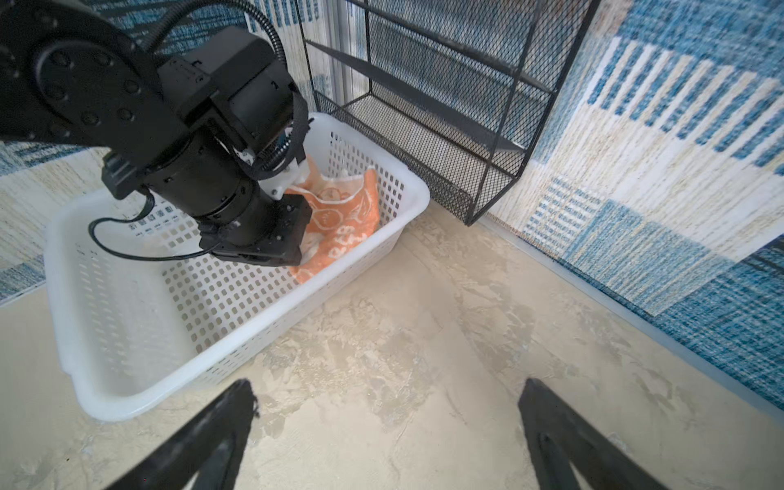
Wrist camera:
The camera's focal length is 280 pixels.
Vertical direction only, in the image: which way is the white basket seen at [127, 339] from the towel seen at [347, 212], up or down?

down

Can you tell me which way the gripper should slide sideways to line up with the towel seen at [347, 212]?

left

Keeping the white basket seen at [127, 339] fixed, does the gripper need to slide rightward to come in line with it?

nope

Would a 300 millimeters forward shift leave the gripper's fingertips short of the white basket seen at [127, 339]?

nope

Moving the towel seen at [347, 212] so it sits at the white basket seen at [127, 339]: farther from the camera, or closer to the camera?

closer

